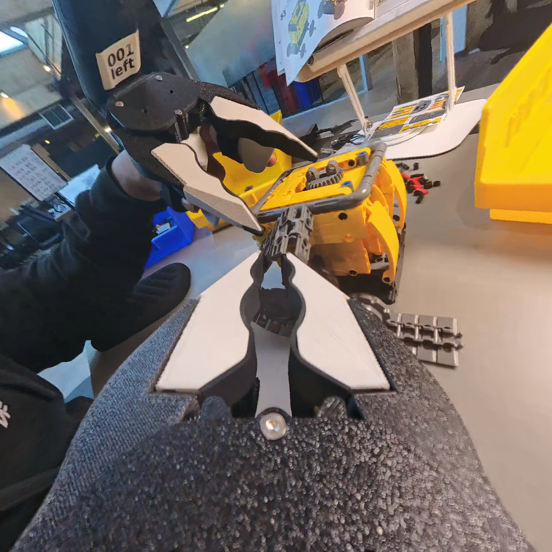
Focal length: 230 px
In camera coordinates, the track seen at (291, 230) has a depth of 5.6 inches.
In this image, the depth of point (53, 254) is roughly 11.5 inches.
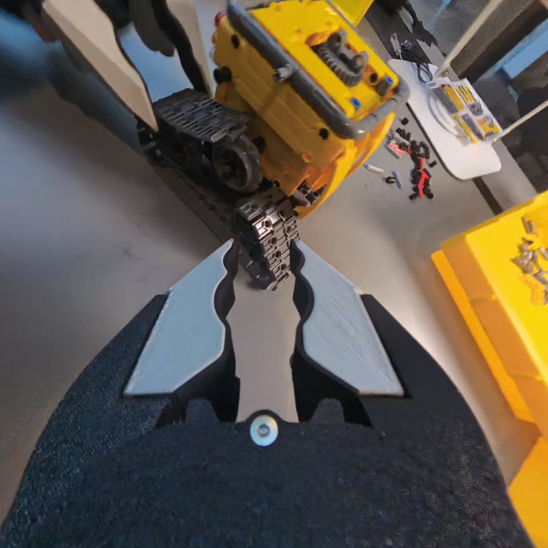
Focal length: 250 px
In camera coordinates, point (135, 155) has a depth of 7.7 inches.
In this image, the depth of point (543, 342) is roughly 12.9 inches.
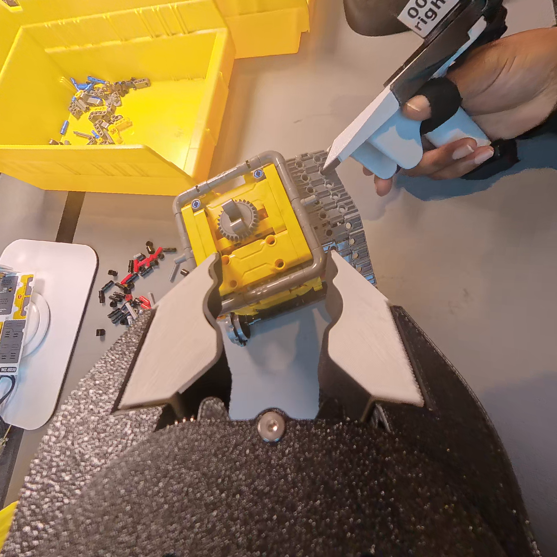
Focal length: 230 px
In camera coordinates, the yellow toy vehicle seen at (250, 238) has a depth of 6.0 inches.
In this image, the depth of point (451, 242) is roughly 9.2 inches.
